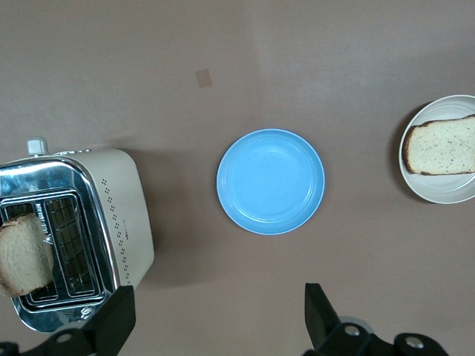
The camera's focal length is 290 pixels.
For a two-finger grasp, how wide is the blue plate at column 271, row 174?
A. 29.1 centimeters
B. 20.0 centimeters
B. 20.0 centimeters
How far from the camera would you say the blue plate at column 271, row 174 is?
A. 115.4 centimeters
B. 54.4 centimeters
B. 54.4 centimeters
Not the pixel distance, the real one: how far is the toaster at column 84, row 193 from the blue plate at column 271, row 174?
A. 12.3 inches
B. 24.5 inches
A. 12.3 inches
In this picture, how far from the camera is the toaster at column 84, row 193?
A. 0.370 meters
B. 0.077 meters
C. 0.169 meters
A. 0.370 meters
